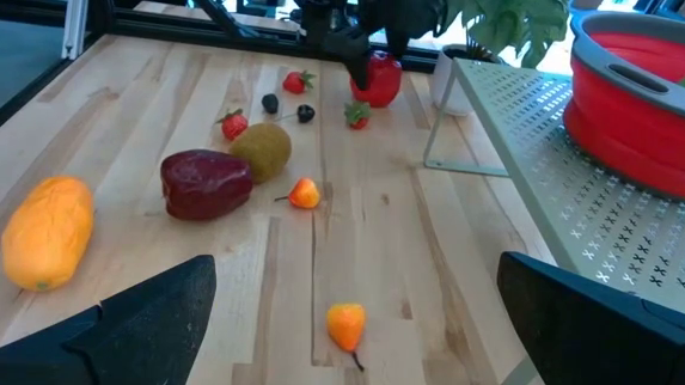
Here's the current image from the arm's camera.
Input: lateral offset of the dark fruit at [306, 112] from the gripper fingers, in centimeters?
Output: Best guess: 4.3 cm left.
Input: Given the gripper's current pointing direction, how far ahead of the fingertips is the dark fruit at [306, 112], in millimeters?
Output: 446 mm.
